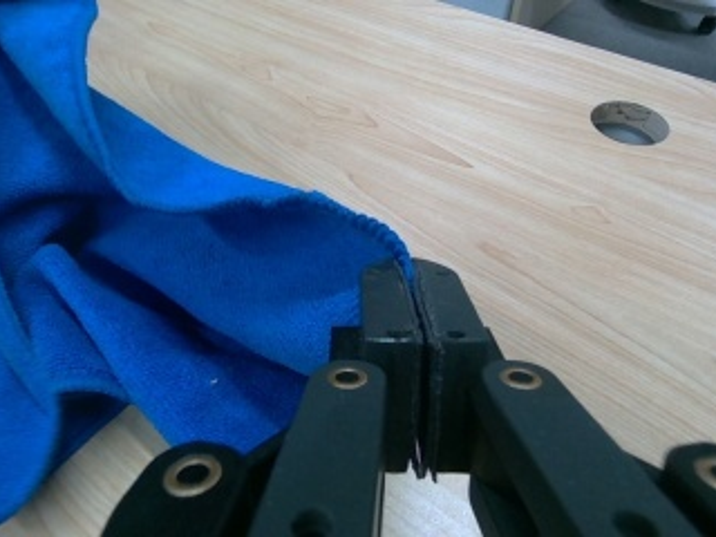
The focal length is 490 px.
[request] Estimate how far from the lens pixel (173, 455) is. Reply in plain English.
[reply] The estimated depth of pixel (173, 455) from the camera is 6.0 cm.
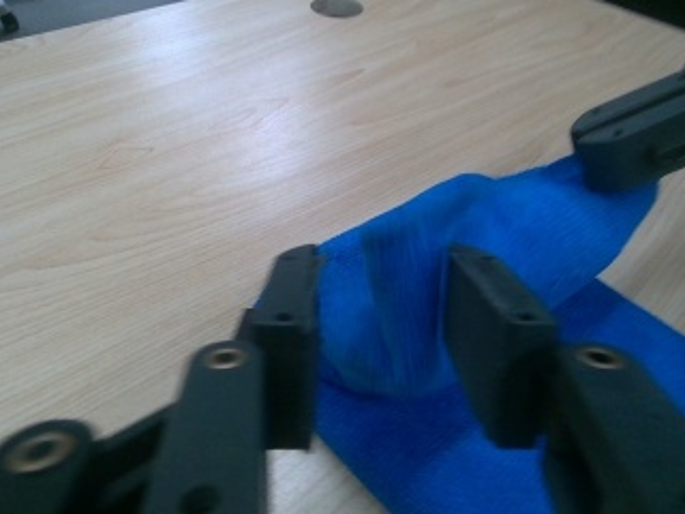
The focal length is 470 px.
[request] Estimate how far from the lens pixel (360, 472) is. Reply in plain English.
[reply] The estimated depth of pixel (360, 472) from the camera is 16.1 cm.
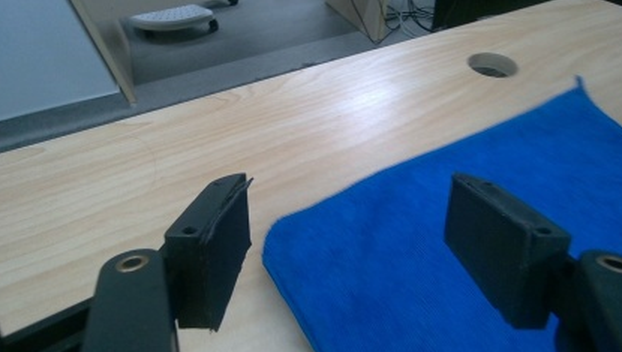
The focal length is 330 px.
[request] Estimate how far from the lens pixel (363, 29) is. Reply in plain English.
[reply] The estimated depth of pixel (363, 29) from the camera is 163.9 cm.
